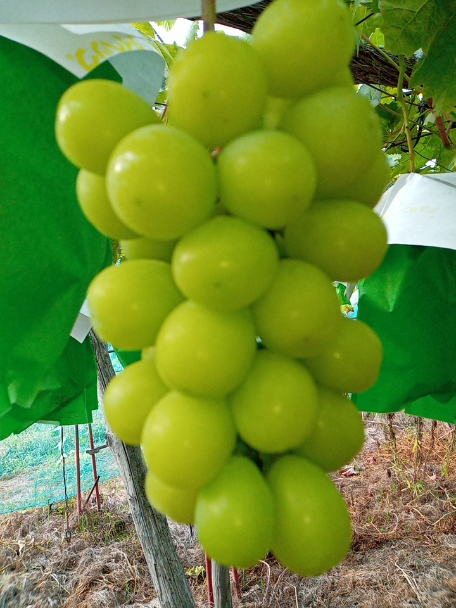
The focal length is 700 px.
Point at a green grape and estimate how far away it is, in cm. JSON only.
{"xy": [308, 517], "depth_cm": 20.0}
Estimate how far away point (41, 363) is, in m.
0.290
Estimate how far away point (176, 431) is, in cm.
19.8
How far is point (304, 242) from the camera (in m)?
0.213
